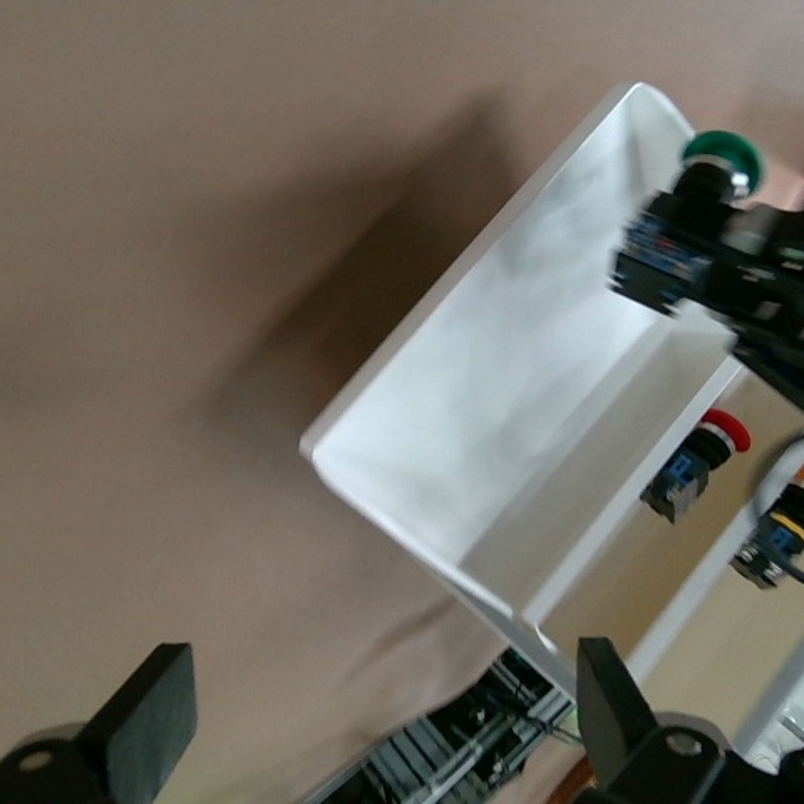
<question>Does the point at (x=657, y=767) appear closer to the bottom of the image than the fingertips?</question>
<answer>yes</answer>
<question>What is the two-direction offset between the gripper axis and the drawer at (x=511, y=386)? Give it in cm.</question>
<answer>6.0cm to the right, 5.5cm up</answer>
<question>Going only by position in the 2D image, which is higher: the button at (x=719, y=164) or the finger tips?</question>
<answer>the button at (x=719, y=164)</answer>
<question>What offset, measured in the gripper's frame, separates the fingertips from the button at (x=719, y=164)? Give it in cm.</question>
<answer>14.9cm to the right, 16.6cm up, 16.1cm forward</answer>
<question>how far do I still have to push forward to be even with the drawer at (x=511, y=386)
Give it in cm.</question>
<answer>about 24.3cm</answer>
